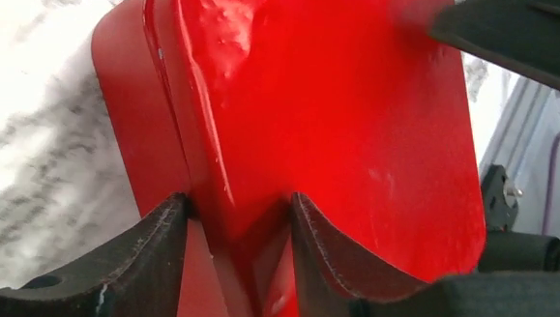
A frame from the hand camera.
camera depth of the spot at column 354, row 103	17 centimeters
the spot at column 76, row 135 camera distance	16 centimeters
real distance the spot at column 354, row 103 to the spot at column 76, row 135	11 centimeters
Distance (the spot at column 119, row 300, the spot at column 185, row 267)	10 centimeters
